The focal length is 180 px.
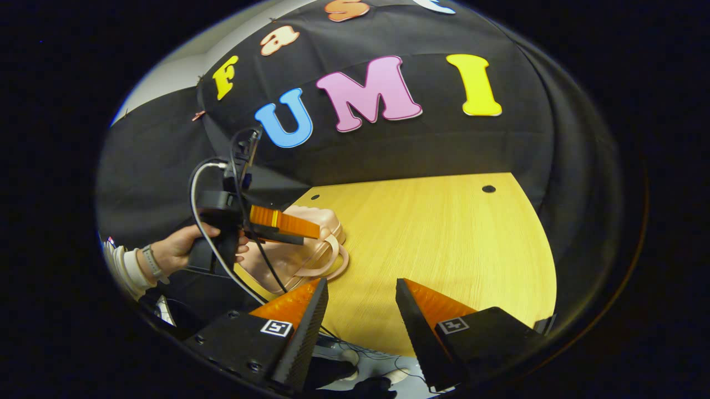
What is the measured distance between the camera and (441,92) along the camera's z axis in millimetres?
460

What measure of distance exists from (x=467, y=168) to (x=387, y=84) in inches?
19.97

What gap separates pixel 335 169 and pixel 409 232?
1.782 feet

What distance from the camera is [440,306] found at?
92mm

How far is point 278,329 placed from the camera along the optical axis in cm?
6.3

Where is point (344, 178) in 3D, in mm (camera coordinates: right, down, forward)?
(-61, -153, 922)

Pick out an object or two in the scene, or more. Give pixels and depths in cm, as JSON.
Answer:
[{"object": "round pale-yellow wooden table", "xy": [444, 244], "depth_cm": 44.0}]

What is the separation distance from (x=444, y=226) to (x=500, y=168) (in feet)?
1.432

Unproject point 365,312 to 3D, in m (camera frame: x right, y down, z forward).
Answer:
(0.022, 0.282, 0.339)

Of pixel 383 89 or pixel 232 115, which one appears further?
pixel 232 115

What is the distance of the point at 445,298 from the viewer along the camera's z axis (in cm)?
10.0

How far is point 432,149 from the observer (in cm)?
64.5

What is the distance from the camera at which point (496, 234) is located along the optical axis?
14.94 inches

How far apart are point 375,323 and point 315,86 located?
936mm

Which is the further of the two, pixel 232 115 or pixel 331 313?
pixel 232 115

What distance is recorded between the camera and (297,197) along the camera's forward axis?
114.5cm

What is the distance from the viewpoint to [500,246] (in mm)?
343
